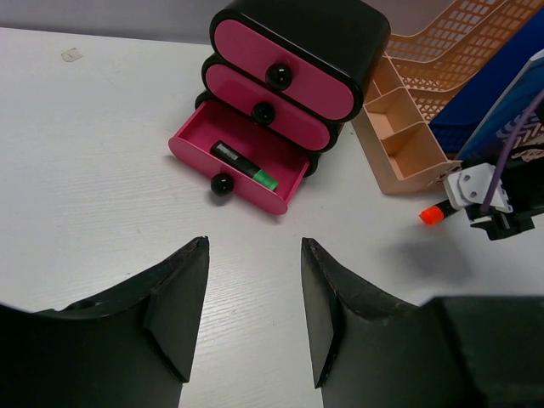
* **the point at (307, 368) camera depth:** 0.37 metres
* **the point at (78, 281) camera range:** 0.34 metres
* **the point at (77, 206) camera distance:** 0.38 metres
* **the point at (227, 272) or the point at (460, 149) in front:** the point at (227, 272)
